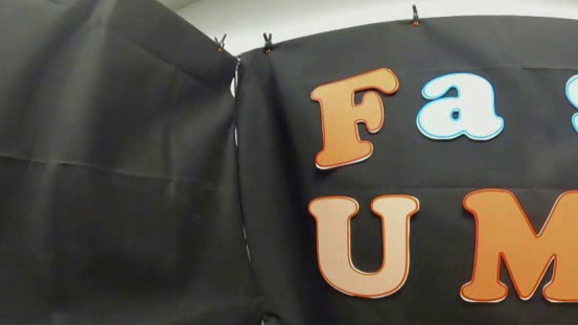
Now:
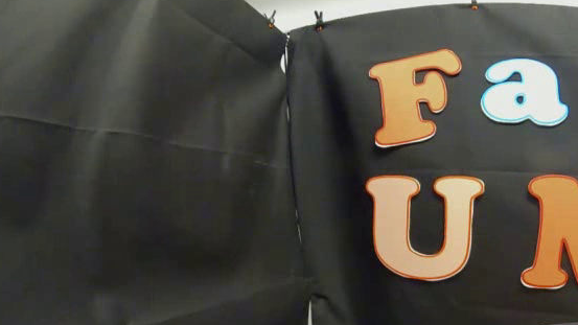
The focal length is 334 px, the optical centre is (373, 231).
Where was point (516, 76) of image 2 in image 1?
[453, 91]
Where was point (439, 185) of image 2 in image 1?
[376, 204]
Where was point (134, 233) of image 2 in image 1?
[86, 257]
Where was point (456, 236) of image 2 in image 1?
[394, 254]
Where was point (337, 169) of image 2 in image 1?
[283, 191]
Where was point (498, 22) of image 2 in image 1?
[437, 37]
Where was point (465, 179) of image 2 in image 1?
[401, 197]
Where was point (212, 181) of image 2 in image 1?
[159, 206]
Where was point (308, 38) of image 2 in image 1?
[257, 60]
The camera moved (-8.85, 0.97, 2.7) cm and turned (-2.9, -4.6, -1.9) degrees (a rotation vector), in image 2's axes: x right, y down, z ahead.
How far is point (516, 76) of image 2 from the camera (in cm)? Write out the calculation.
In image 1: (453, 91)
Lens distortion: too large to triangulate
Estimated depth ≈ 75.4 cm
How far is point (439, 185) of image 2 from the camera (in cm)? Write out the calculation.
In image 1: (376, 204)
Lens distortion: too large to triangulate
Estimated depth ≈ 85.4 cm
